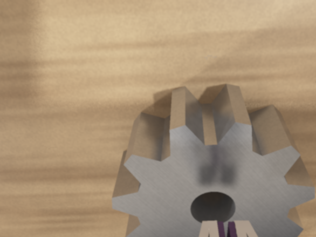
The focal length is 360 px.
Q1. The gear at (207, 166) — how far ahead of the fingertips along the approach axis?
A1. about 1.1 cm

